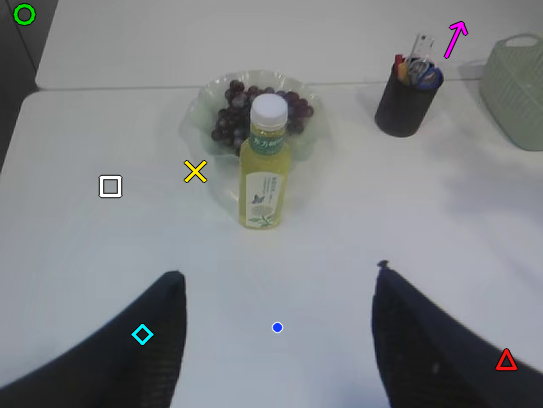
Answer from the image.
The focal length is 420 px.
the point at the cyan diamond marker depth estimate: 8.5cm
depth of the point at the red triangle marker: 7.6cm
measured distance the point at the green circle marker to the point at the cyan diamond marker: 112.2cm
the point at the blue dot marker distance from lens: 50.9cm
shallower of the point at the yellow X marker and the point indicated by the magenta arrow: The point at the yellow X marker
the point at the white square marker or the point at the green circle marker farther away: The point at the green circle marker
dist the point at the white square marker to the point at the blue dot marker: 31.7cm
